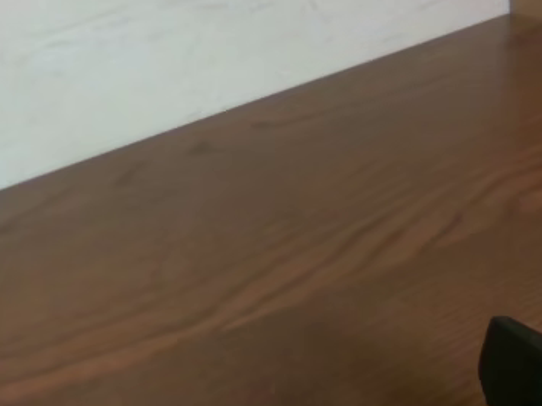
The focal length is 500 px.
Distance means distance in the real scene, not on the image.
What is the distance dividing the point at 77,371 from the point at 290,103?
14.85 inches

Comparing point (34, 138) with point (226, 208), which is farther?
point (34, 138)

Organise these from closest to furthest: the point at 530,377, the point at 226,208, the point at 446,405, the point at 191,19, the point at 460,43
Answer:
the point at 530,377 < the point at 446,405 < the point at 226,208 < the point at 191,19 < the point at 460,43

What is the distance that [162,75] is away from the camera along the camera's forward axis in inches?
21.64

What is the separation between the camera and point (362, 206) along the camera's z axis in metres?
0.392

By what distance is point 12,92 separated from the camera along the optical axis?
508 millimetres

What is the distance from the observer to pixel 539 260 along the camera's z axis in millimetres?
315

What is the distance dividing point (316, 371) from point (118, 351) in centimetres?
13.1

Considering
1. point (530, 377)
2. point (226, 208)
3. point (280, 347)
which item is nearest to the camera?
point (530, 377)

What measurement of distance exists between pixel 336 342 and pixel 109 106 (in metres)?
0.388

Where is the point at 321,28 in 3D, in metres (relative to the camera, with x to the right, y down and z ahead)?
(0.057, -0.204, 0.580)

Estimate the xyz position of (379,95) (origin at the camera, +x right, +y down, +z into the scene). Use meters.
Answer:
(0.115, -0.116, 0.542)

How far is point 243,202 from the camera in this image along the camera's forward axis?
43.1cm

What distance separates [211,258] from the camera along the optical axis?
377 mm

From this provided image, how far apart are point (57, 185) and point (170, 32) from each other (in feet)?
0.691

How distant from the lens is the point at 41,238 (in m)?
0.450

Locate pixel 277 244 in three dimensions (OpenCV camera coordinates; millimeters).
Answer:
(3, 31, 376)

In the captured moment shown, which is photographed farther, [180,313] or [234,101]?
[234,101]

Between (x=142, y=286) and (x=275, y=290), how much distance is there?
0.104m

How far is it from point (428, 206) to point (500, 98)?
7.02 inches

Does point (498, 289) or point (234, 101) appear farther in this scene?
point (234, 101)

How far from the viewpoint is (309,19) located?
1.872 feet

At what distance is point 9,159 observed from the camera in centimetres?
54.3
